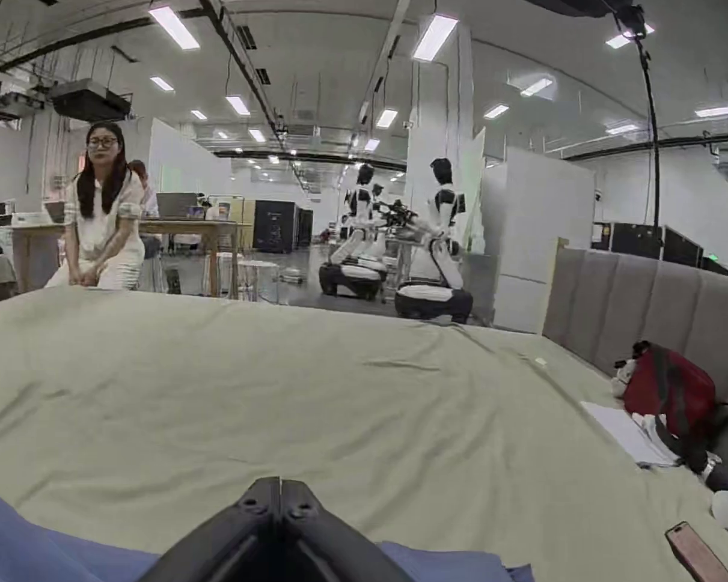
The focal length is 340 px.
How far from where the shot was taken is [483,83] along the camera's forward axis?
6228 millimetres

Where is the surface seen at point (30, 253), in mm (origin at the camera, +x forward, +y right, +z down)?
(1691, -2422, -383)

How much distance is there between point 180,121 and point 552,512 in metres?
9.09

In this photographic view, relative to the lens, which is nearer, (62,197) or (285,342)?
(285,342)

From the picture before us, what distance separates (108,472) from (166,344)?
421 millimetres

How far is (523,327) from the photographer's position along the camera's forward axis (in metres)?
3.23

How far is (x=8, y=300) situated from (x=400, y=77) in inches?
293.74

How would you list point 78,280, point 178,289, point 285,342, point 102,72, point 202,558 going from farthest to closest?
point 102,72 → point 178,289 → point 78,280 → point 285,342 → point 202,558

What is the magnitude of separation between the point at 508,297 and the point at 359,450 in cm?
312.7

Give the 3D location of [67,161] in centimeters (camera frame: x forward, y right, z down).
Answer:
(521.7, -620.0, -315.1)

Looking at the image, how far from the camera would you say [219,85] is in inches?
252.35

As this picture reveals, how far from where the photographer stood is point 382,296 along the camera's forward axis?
13.633 feet

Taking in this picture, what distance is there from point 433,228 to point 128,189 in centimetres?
237.3

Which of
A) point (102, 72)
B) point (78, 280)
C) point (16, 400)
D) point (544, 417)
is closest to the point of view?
point (16, 400)

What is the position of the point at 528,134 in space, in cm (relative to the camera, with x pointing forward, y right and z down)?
(701.2, 393.2, -362.0)

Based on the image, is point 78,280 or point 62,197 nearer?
point 78,280

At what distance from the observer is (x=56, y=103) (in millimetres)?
4070

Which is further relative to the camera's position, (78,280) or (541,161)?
(541,161)

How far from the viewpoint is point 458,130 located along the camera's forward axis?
5.75 meters

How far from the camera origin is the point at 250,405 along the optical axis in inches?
18.21

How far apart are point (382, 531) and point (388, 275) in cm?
416.6

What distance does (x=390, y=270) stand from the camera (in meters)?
4.48

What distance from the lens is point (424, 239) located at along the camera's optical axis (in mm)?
3313
